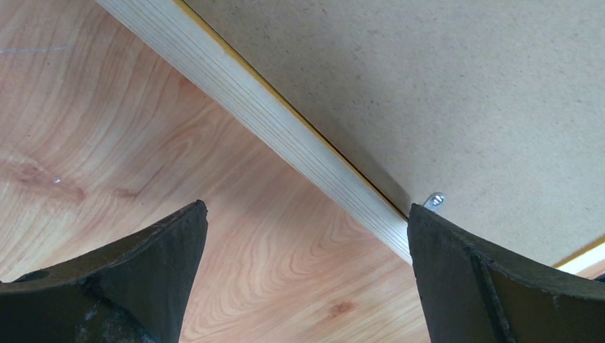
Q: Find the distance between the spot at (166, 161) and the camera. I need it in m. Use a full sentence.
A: The depth of the spot at (166, 161) is 0.145 metres.
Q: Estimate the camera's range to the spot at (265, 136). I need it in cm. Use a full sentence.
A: The distance from the camera to the spot at (265, 136) is 13.5 centimetres.
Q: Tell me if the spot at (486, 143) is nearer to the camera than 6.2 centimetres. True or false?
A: false
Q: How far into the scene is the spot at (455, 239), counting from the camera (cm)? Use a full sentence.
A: Measured from the camera, the spot at (455, 239) is 10.3 centimetres away.
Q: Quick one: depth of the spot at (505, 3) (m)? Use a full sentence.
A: Looking through the camera, the spot at (505, 3) is about 0.119 metres away.
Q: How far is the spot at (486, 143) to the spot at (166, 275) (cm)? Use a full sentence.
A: The estimated distance from the spot at (166, 275) to the spot at (486, 143) is 13.8 centimetres.
